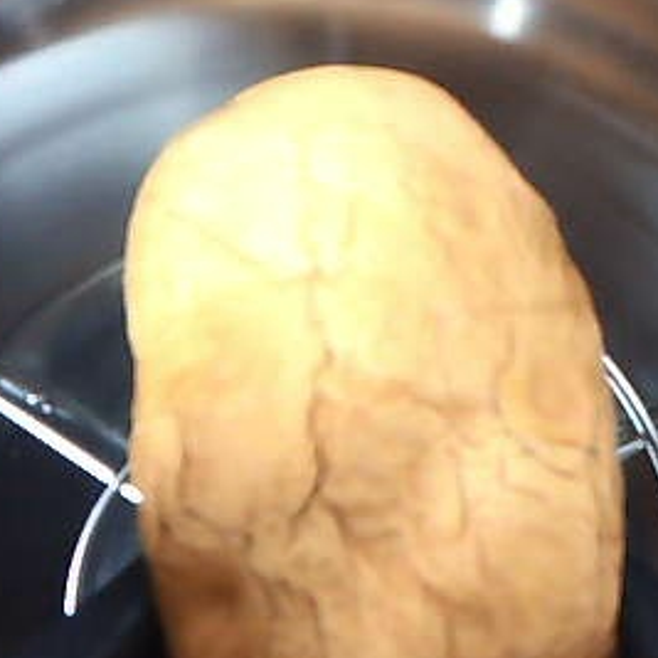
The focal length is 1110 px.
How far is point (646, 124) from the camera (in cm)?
15.6
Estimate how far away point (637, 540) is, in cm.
18.0
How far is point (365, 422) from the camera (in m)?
0.098
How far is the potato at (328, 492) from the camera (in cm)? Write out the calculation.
Physical size: about 4.6 cm
Edge pixels: (140, 498), (623, 483)
Size in pixels = sqrt((623 - 140)^2 + (498 - 483)^2) = 483 px
Distance from the camera = focal length * physical size / size in pixels = 1110 * 4.6 / 483 = 10.6 cm
